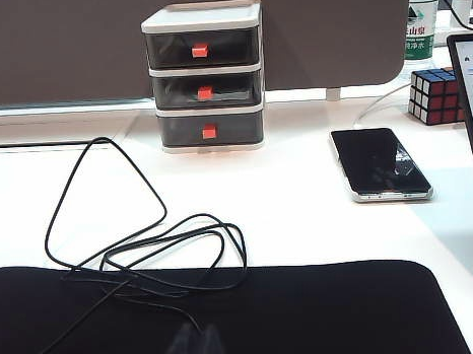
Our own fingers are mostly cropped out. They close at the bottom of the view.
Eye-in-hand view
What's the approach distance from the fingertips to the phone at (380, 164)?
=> Approx. 36 cm.
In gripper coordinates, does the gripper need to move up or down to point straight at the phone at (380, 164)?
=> It's down in the gripper's frame.
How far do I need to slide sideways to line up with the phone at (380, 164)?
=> 15 cm right, more or less.
